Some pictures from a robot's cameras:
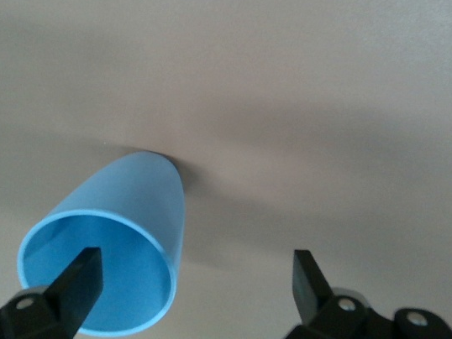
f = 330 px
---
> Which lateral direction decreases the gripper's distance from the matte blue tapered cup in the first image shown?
Left
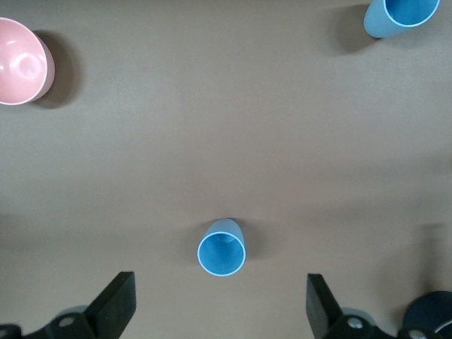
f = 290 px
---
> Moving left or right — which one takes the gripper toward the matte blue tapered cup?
Right
